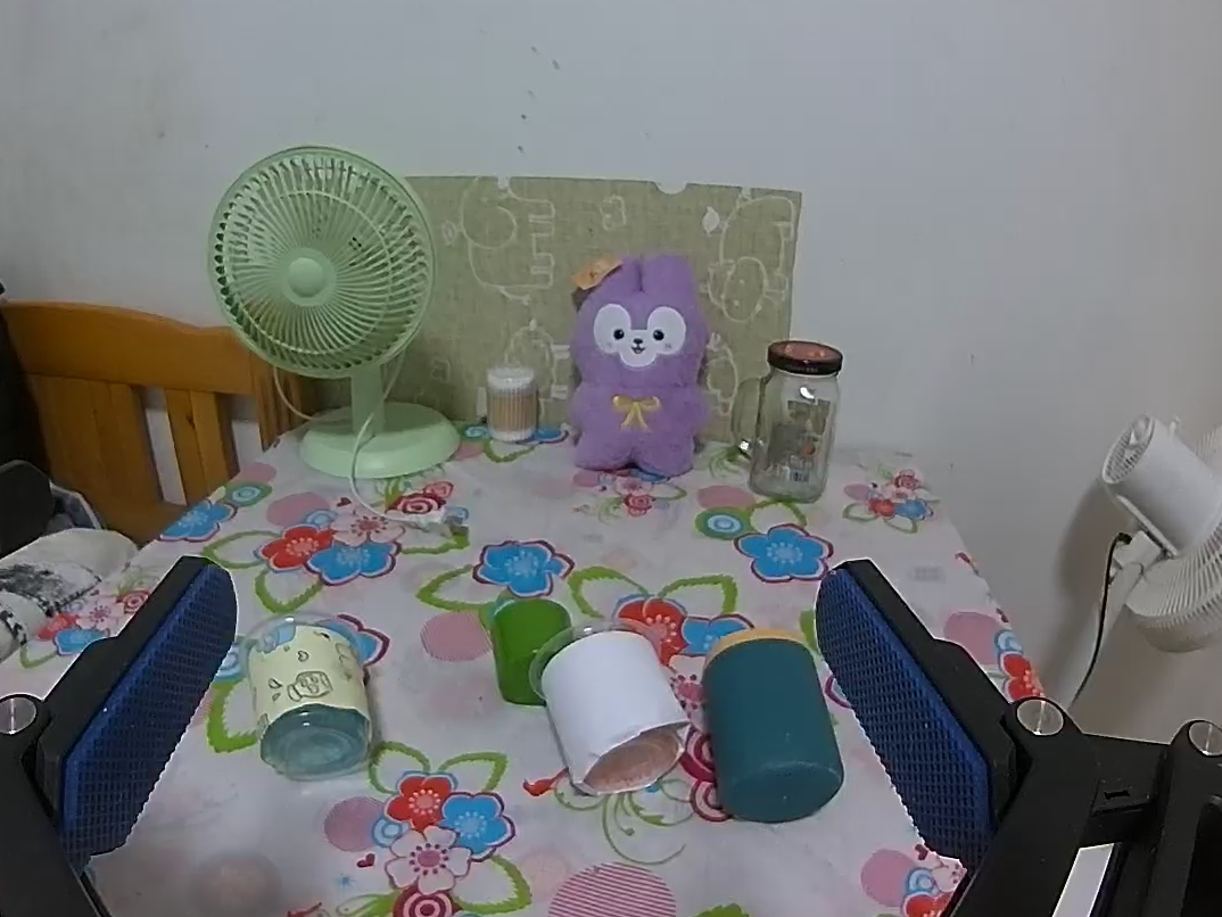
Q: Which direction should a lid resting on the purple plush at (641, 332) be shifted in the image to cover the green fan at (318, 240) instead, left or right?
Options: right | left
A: left
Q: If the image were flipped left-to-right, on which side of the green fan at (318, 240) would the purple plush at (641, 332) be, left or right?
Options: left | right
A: left
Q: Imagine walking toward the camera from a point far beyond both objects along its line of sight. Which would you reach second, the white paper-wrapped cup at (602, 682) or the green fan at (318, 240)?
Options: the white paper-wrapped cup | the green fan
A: the white paper-wrapped cup
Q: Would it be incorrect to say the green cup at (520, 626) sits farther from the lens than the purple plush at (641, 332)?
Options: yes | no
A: yes
